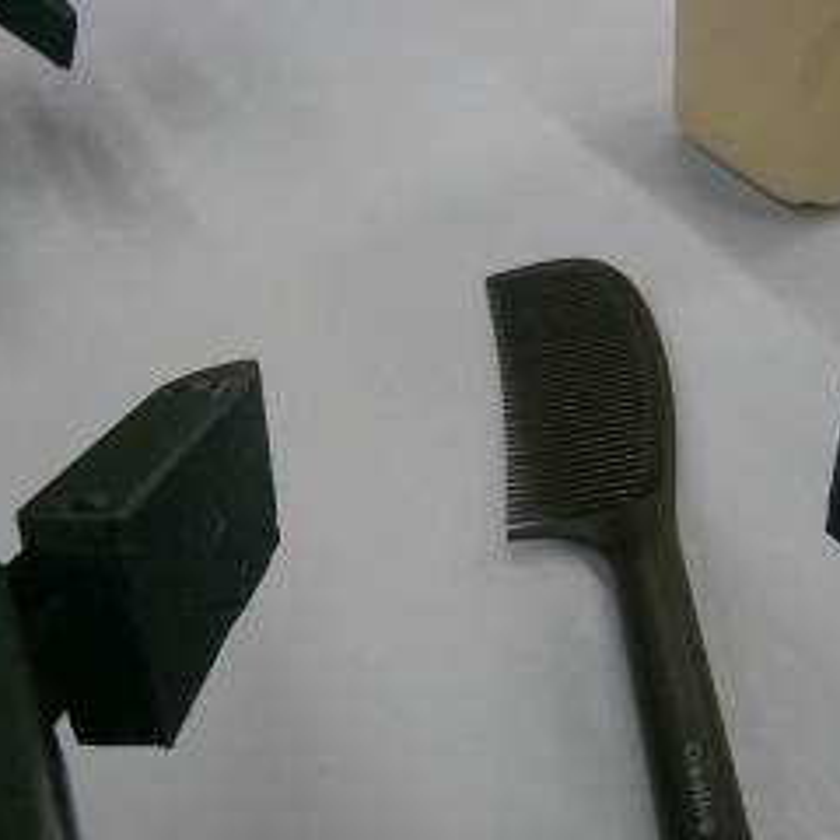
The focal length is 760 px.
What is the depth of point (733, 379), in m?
0.23
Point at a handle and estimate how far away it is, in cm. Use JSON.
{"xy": [694, 778], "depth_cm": 15.6}
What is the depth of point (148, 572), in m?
0.07
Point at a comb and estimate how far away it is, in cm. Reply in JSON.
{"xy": [586, 376], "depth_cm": 23.1}
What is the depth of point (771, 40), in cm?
22.5
